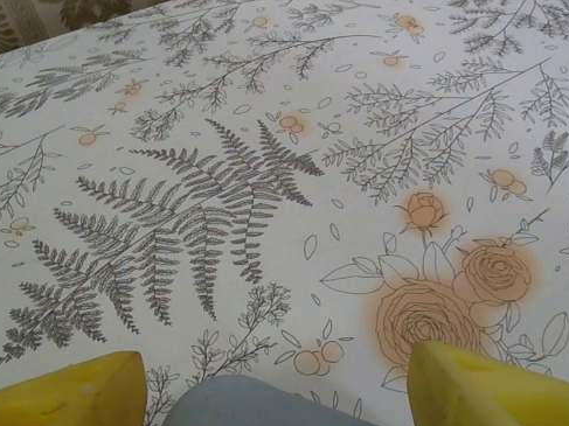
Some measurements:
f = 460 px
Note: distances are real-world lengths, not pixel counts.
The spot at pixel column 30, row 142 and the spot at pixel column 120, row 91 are 56 mm apart.
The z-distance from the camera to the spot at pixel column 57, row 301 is 184 mm.
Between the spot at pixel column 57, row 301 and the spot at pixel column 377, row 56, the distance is 218 mm.
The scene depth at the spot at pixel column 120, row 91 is 256 mm.
